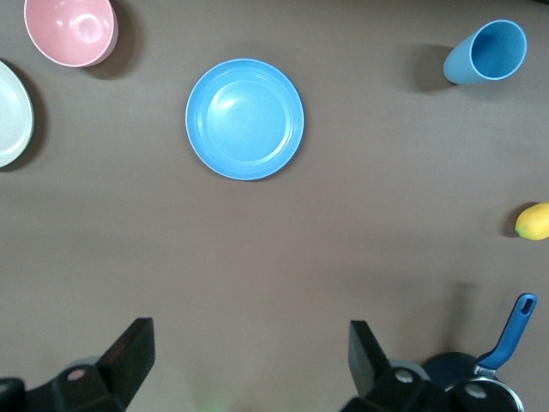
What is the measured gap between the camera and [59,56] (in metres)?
0.53

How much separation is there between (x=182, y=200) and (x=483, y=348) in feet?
2.15

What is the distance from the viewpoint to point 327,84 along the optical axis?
22.28 inches

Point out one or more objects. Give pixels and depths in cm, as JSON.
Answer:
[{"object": "blue plate", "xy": [244, 118], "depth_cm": 57.0}]

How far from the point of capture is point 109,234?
0.62m

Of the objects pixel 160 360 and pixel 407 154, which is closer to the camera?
pixel 407 154

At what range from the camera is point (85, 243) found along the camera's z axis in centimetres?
62.2

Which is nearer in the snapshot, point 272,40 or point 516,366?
point 272,40

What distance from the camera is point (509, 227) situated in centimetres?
60.7

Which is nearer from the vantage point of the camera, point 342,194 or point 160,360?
point 342,194

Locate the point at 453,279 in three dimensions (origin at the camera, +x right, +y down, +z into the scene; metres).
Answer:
(0.336, 0.137, 0.627)

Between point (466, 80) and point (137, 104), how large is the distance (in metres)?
0.54

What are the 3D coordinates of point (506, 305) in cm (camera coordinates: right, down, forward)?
(44.5, 18.9, 63.6)

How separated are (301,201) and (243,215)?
0.11 meters

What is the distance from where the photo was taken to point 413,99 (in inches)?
22.40

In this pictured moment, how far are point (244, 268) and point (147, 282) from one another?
18.8 cm

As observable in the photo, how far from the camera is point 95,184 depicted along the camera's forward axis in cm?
60.1

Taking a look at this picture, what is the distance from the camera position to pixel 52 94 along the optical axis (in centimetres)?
57.2
